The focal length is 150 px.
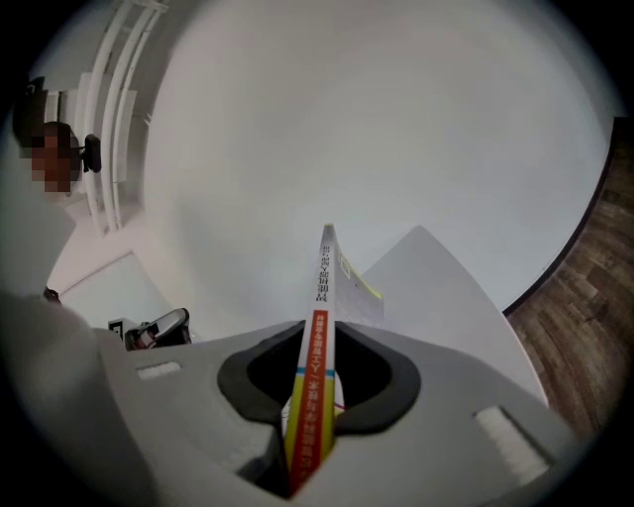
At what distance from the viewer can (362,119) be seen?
325 mm

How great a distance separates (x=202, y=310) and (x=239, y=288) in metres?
0.396

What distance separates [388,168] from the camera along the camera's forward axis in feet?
1.221

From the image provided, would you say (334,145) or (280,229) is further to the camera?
(280,229)

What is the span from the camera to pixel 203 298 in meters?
0.880

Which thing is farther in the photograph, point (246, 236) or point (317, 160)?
point (246, 236)

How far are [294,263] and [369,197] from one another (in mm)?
414

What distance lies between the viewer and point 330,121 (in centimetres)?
35.2

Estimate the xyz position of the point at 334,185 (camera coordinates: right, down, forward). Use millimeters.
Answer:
(53, -206, 448)

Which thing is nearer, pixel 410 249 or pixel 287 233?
pixel 410 249

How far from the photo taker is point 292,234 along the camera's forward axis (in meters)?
0.589

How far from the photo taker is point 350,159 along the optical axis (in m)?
0.395

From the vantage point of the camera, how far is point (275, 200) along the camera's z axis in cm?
53.6

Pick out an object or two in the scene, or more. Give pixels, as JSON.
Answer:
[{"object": "yellow book", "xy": [315, 376]}]

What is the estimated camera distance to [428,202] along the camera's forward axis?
1.235ft

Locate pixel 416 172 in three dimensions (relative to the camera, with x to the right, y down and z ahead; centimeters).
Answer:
(28.0, -22.1, 35.0)

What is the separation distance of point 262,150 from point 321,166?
229 mm

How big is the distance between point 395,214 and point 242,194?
59.0 centimetres
